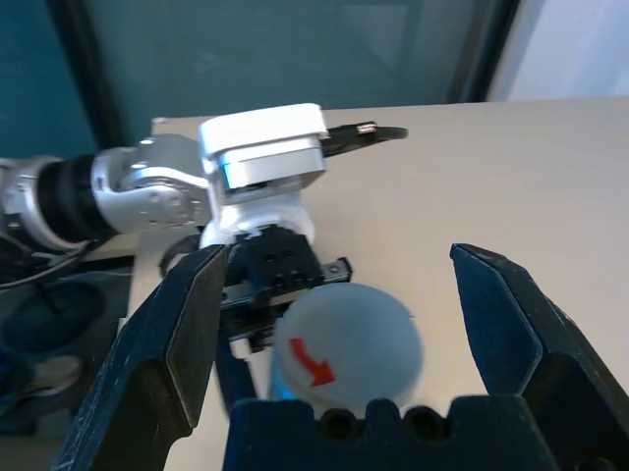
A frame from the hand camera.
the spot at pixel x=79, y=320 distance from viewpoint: 1.324 m.
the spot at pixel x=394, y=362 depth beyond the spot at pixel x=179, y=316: 0.044 m.
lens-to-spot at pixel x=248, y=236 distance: 0.218 m.
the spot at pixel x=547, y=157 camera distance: 0.661 m.
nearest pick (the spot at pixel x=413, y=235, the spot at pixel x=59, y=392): The spot at pixel x=413, y=235.
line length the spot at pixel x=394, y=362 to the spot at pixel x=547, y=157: 0.674 m.
